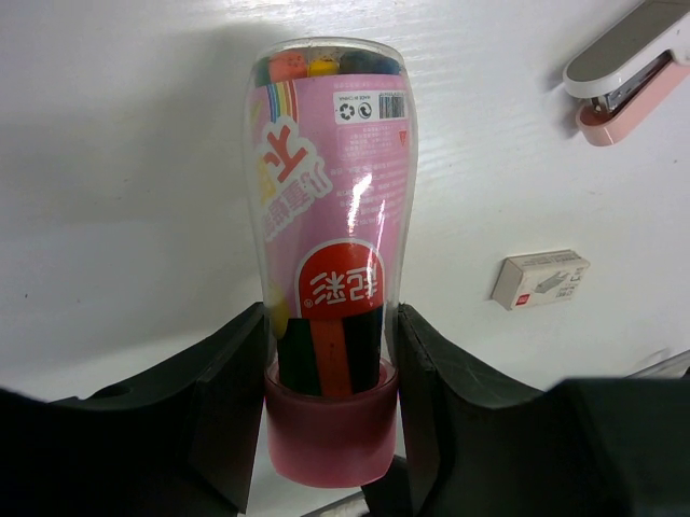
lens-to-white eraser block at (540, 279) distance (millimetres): 254
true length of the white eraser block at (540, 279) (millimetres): 57
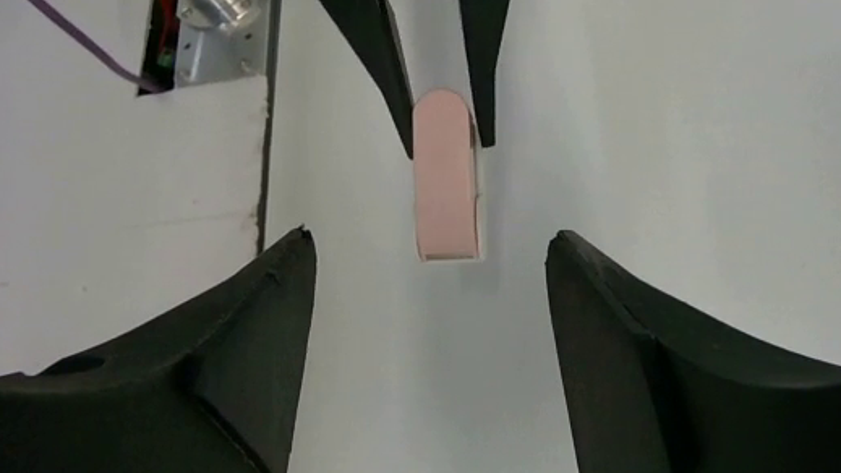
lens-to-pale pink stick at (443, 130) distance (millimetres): 247
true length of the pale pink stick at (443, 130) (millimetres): 65
